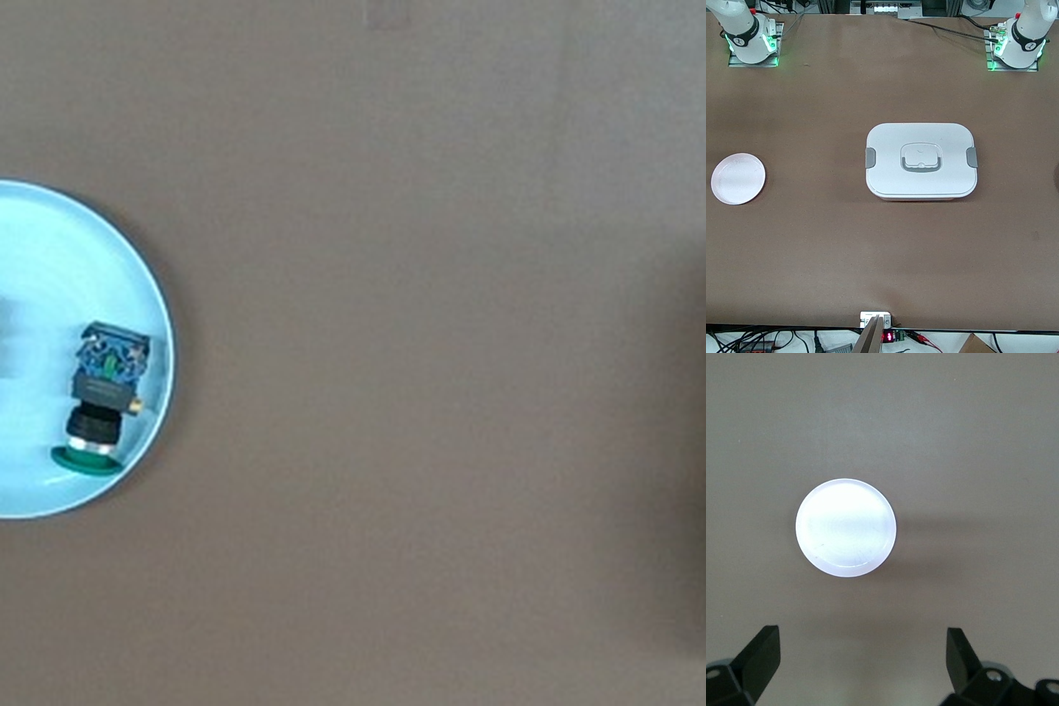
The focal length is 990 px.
From the camera, how far is the spot at pixel 422,201? Answer: ~54.0 centimetres
What's the distance to the spot at pixel 171,367 from the camera position? Answer: ~52.3 centimetres
distance the spot at pixel 522,115 and the spot at pixel 422,201 Answer: ~6.9 centimetres
How far is the spot at pixel 522,115 from where the picture was taken? Answer: ~53.7 centimetres
